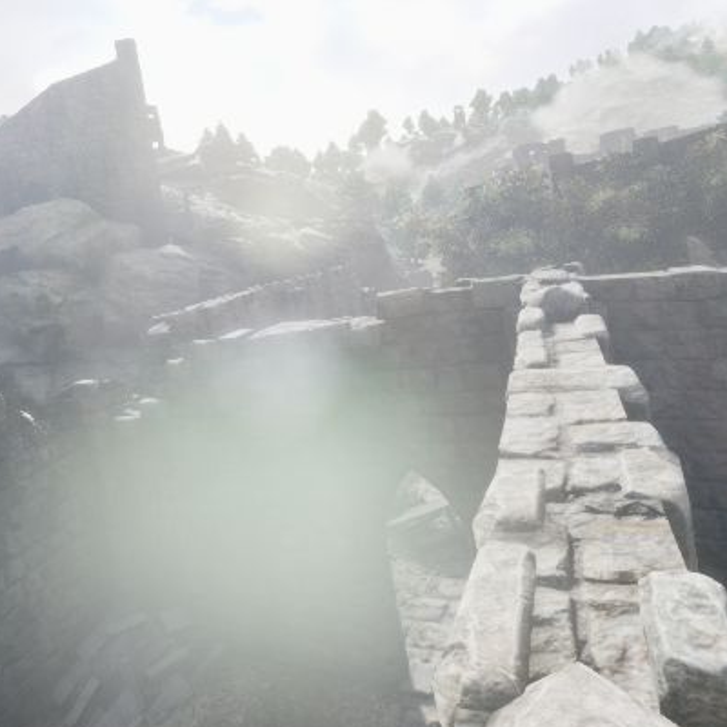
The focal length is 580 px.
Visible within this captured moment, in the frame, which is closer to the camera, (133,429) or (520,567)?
(520,567)

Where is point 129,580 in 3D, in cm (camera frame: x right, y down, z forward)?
(-505, 457, 1251)

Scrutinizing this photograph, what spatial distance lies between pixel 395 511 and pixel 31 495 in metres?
9.79

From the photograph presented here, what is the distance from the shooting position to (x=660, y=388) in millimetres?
8793

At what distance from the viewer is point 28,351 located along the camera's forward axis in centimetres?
2546

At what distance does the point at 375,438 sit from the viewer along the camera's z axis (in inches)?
407

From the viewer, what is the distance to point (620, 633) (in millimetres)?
1809

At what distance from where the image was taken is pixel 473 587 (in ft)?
6.56

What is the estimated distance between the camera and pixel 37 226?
1117 inches

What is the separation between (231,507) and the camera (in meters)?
11.6

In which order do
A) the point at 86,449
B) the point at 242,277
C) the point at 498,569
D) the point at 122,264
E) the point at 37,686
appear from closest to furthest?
the point at 498,569
the point at 37,686
the point at 86,449
the point at 122,264
the point at 242,277

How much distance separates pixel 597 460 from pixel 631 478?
282 mm

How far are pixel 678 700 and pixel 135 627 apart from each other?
1253 centimetres

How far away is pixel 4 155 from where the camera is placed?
102ft

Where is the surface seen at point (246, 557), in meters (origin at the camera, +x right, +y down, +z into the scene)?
(-2.37, 3.70, 11.70)

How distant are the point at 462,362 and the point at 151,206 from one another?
30608mm

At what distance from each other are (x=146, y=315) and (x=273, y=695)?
68.7 feet

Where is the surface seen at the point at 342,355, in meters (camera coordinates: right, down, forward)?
(-0.42, -0.19, 10.08)

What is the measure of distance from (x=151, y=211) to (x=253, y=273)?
816 centimetres

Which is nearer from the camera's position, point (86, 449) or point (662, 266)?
point (86, 449)

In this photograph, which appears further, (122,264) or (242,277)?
(242,277)

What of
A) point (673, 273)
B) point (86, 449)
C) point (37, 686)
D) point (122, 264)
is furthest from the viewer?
point (122, 264)

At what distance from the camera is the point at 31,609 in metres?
10.5
